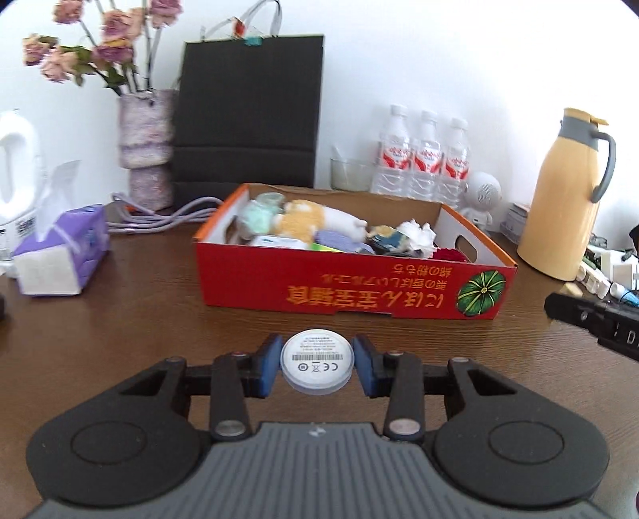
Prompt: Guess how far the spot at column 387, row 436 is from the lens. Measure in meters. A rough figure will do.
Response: 0.06

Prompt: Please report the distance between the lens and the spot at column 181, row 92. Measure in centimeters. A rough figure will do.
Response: 41

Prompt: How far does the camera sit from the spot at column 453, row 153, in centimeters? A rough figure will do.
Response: 50

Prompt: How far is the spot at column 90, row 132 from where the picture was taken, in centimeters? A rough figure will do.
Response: 51

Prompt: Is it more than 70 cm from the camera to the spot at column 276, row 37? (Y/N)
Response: N

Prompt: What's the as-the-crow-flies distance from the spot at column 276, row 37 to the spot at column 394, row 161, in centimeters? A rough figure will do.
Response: 30

